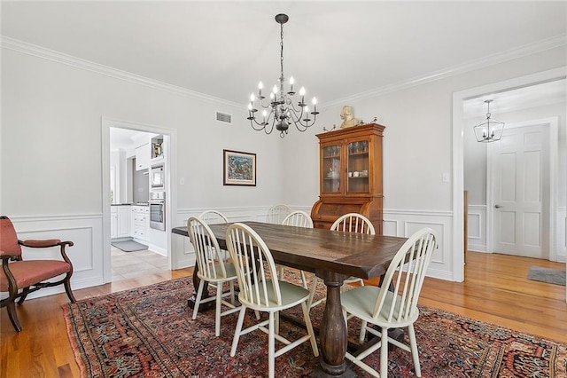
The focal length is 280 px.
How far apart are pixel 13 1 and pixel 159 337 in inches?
112

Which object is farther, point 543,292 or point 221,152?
point 221,152

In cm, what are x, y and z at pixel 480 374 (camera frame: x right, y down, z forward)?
(116, 110, 166)

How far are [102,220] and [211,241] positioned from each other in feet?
6.69

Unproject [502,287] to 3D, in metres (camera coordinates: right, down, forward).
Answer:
(2.51, 1.12, 3.22)

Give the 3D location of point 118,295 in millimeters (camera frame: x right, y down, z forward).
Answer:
(-1739, 1114, 2959)

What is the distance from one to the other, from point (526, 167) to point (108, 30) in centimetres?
619

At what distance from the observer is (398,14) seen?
2352 mm

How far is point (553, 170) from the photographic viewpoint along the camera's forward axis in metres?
4.43

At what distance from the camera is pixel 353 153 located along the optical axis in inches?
163

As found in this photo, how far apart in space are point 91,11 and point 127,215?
204 inches

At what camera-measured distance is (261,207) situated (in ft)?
16.9

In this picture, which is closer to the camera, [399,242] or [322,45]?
[399,242]

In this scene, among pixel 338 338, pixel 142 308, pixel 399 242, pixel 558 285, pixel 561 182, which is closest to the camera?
pixel 338 338

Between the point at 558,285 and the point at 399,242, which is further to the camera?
the point at 558,285

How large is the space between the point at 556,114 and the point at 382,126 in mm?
2938

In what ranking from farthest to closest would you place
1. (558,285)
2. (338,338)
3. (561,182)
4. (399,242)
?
(561,182)
(558,285)
(399,242)
(338,338)

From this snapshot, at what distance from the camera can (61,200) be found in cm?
311

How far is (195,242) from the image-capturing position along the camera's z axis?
229 cm

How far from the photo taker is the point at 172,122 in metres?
3.98

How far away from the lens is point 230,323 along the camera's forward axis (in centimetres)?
233

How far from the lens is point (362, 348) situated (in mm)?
1753

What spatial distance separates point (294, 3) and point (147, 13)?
122 centimetres
